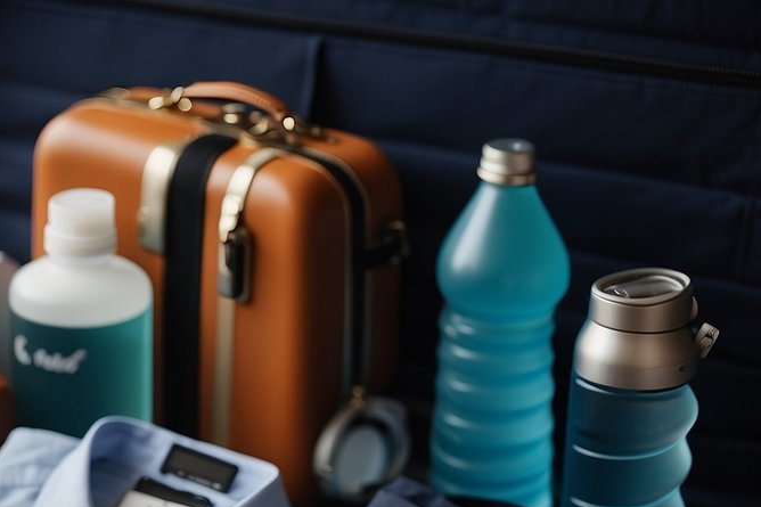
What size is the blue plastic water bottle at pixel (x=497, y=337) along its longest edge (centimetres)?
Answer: Roughly 23 centimeters
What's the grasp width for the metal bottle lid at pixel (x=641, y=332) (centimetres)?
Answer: Roughly 7 centimeters
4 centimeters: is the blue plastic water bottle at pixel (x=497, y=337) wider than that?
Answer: Yep
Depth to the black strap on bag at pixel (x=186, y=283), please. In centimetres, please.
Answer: Roughly 141 centimeters
